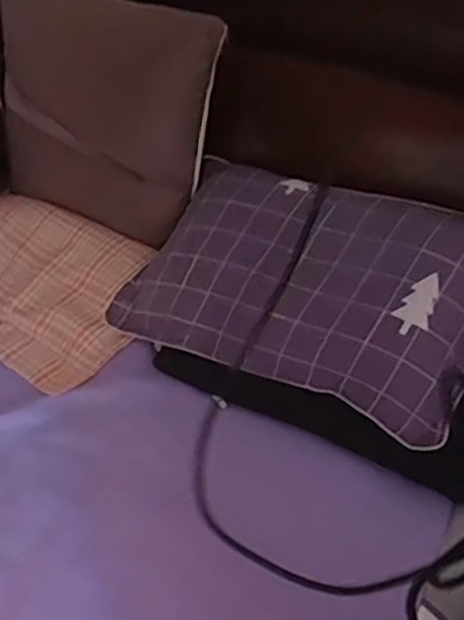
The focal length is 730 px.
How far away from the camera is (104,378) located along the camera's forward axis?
1115 millimetres

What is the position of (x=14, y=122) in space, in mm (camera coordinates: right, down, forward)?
(-396, -336, 1337)

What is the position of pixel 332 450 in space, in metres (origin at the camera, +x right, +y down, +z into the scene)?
(0.138, 0.197, 1.005)

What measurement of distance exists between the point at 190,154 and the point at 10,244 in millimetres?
374

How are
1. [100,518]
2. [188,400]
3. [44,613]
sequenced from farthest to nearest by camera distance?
[188,400] → [100,518] → [44,613]

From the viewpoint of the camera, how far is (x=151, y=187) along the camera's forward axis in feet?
4.229

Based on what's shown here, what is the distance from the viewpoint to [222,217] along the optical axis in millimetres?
1183

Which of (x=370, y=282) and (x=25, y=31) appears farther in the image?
(x=25, y=31)

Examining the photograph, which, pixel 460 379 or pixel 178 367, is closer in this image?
pixel 460 379

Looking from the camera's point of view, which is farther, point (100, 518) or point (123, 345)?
point (123, 345)

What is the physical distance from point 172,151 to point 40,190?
0.298 meters

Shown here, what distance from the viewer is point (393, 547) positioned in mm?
873

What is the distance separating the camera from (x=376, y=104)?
1234 millimetres

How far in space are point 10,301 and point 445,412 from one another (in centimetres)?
74.5

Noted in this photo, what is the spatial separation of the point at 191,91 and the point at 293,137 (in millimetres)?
274

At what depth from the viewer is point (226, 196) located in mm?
1210

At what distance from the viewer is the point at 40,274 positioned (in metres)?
1.286

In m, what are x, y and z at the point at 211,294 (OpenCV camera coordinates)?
(-0.033, -0.022, 1.132)

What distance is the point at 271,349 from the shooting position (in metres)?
1.068

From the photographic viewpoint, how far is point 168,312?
116.9 centimetres

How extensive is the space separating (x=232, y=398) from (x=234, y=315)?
12.9 cm

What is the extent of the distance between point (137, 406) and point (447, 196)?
640 millimetres

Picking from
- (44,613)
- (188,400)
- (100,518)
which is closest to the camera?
(44,613)
